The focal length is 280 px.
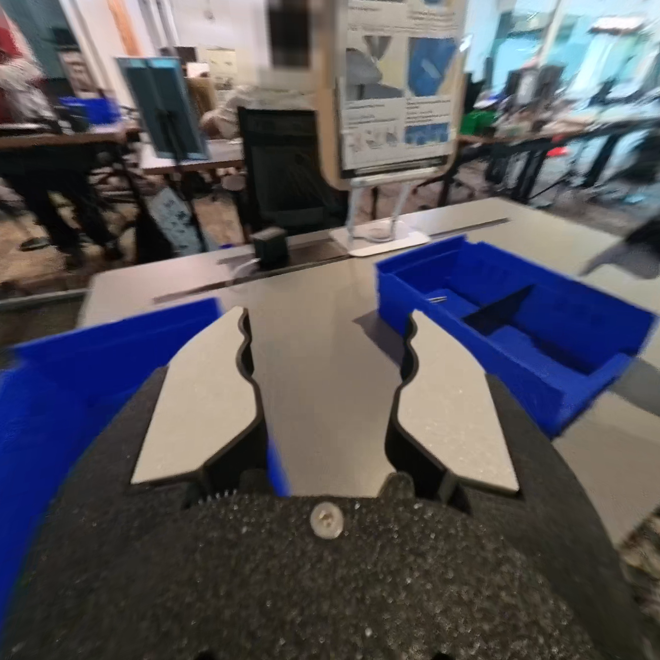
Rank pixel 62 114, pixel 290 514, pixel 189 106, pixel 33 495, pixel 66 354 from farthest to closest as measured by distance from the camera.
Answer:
pixel 62 114
pixel 189 106
pixel 66 354
pixel 33 495
pixel 290 514

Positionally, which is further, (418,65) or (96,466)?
(418,65)

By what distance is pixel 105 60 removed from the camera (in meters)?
3.663

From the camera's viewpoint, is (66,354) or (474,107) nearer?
(66,354)

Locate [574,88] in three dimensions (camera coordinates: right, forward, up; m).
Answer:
(2.691, 3.051, 2.657)

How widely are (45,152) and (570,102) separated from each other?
13.338ft

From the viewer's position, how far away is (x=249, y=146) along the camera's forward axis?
1.003 m

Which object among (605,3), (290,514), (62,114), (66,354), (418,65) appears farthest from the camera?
(605,3)

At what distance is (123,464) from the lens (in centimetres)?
6.1

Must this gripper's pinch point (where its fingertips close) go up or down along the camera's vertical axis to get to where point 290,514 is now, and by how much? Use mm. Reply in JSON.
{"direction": "down", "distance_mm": 43}

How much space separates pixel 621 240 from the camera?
33.4cm

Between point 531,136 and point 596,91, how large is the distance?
2.058 m

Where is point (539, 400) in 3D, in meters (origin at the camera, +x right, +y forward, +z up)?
(0.210, 0.277, -0.071)

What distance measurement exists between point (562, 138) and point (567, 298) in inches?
121.81

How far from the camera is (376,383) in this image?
38.2cm

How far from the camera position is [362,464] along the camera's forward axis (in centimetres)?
30.3

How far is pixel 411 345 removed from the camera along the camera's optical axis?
0.101 m

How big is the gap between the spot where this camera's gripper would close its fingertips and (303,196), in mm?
1211

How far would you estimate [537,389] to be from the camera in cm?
27.3

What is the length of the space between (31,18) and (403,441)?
605.9 cm

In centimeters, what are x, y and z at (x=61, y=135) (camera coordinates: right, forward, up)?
(-116.6, 120.2, 84.4)

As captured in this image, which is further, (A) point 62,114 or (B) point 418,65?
(A) point 62,114

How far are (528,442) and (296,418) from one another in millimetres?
303

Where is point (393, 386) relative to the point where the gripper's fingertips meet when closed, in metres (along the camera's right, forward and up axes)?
(0.087, 0.235, -0.087)

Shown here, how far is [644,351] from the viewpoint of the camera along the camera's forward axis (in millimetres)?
418

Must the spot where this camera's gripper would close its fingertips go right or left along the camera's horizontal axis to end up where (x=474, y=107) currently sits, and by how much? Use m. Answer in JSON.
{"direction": "right", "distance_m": 1.814}

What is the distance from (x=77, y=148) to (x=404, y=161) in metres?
1.586
